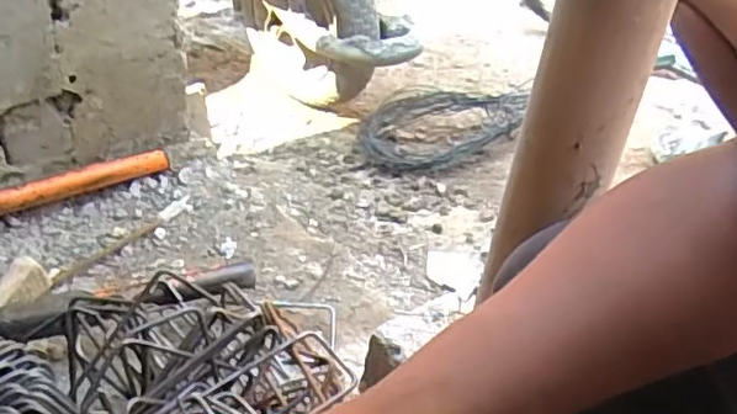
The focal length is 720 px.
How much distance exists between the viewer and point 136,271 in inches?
35.03

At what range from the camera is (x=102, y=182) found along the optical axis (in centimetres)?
100.0

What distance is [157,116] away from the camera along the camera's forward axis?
1.044 metres

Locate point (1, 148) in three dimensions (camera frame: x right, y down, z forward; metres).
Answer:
(-0.476, -0.076, 0.931)

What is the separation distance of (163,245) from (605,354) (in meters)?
0.737

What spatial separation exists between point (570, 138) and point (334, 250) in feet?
1.932

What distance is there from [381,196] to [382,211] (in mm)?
49

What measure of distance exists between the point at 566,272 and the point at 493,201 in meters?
0.960

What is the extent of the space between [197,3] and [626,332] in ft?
6.271

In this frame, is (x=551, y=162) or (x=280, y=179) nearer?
(x=551, y=162)

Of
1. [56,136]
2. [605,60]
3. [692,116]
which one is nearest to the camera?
[605,60]

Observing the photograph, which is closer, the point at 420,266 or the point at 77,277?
the point at 77,277

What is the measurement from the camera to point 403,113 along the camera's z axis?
140.7cm

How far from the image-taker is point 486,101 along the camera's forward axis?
142.8cm

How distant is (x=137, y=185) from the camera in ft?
3.352

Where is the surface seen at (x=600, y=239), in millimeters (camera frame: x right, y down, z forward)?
(101, 14, 313)

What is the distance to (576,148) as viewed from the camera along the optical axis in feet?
1.368

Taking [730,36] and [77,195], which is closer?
[77,195]

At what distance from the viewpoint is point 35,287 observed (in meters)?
0.800

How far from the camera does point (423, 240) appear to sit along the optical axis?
112.7cm

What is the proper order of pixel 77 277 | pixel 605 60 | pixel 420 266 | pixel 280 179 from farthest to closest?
pixel 280 179
pixel 420 266
pixel 77 277
pixel 605 60

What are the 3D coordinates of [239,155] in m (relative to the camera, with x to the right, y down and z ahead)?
(-0.237, -0.094, 1.319)

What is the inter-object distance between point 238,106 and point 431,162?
40.5 cm
